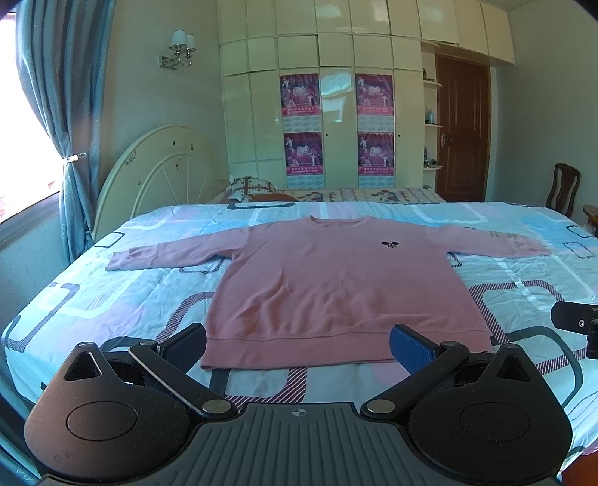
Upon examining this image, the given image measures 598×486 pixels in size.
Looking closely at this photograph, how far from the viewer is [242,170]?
112.19 inches

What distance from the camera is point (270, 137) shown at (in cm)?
268.2

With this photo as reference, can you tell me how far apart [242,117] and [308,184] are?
3.279ft

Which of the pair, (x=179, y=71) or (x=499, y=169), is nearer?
(x=179, y=71)

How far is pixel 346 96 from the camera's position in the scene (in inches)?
96.47

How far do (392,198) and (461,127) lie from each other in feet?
6.428

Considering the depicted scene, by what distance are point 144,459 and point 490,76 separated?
4.277 meters

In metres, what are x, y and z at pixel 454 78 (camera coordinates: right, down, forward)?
(1.919, -2.271, 2.575)

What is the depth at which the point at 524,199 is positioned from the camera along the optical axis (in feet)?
8.154

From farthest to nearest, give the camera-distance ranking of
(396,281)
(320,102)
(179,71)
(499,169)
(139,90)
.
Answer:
(499,169)
(320,102)
(179,71)
(139,90)
(396,281)

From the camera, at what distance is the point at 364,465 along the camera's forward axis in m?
0.043

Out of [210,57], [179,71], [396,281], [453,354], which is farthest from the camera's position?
[210,57]

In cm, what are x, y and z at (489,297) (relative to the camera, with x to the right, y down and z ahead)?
(38.2, 7.7, 47.4)

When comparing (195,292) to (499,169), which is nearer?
(195,292)

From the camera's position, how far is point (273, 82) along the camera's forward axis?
2.397 metres

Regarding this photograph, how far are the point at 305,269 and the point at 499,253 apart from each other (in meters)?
0.521

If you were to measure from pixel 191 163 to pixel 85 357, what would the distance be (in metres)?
2.067

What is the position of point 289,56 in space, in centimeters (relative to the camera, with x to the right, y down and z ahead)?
(-11.6, -201.7, 225.6)

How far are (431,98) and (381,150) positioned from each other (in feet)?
3.489

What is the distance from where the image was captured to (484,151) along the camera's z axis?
9.816 ft

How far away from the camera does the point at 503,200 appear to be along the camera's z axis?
2948 mm

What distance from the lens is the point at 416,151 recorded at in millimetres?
2680

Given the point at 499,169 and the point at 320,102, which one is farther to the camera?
the point at 499,169
